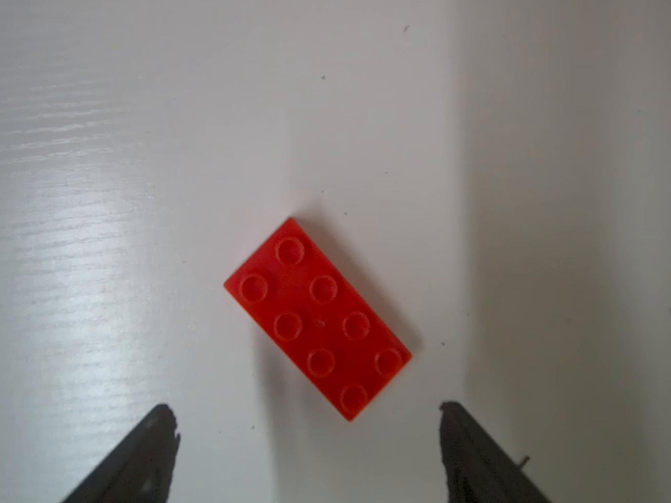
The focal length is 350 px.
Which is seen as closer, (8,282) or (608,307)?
(8,282)

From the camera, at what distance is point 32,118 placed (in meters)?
0.110

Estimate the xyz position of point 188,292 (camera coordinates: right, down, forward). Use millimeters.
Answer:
(-56, 14, 127)

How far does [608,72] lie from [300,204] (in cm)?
13.9

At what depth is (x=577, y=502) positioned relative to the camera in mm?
171

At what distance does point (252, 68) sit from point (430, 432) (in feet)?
0.504

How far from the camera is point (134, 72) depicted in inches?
4.55

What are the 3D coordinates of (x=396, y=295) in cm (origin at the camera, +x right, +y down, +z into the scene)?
(2.4, 1.6, 14.4)

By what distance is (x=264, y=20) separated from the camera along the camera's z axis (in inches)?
4.84

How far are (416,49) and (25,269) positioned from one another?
166mm

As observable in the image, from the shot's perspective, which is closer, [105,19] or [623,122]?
[105,19]

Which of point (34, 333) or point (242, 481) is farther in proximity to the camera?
point (242, 481)

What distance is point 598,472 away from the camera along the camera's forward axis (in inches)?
6.74

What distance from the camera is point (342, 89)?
13.1 cm

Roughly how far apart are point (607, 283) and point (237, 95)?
171 mm

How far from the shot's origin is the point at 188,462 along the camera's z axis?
13.4 centimetres

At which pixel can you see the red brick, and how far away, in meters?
(318,317), 0.119 meters

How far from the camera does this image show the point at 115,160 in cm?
11.7
